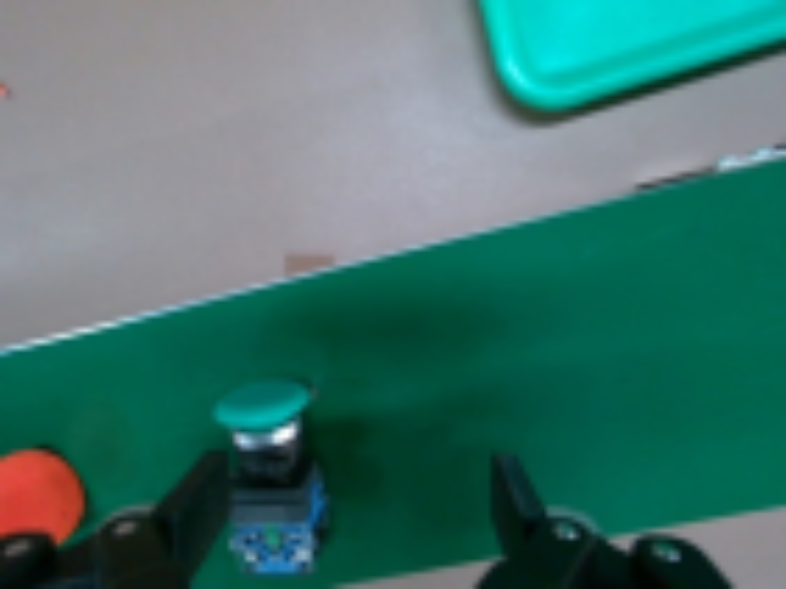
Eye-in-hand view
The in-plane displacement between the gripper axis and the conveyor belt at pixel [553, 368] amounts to 7.9 cm right and 2.4 cm up.
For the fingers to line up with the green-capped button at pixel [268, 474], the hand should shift 4.0 cm left.
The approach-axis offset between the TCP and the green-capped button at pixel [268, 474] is 2.4 cm.
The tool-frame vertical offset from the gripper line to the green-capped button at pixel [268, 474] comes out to 1.4 cm down.
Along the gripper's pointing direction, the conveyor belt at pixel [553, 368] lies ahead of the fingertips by 4.3 cm.
